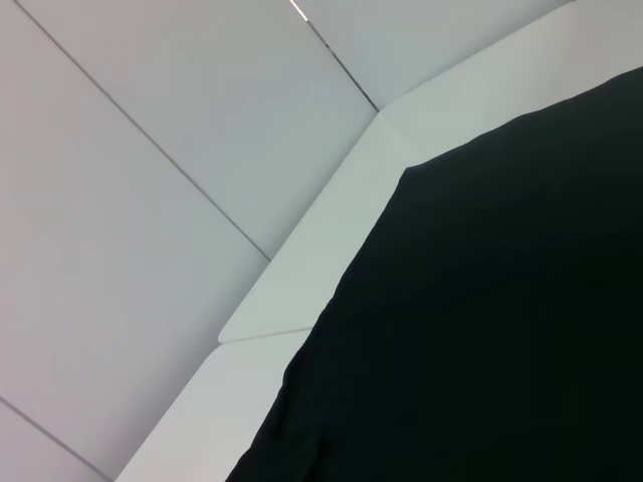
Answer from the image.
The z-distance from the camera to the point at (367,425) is 468 millimetres.
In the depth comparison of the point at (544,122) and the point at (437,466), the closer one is the point at (437,466).
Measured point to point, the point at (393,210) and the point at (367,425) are 336 millimetres apart.
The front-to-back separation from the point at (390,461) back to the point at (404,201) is 322 millimetres.
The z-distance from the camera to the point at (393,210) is 748 millimetres.
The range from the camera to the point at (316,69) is 1089 millimetres.
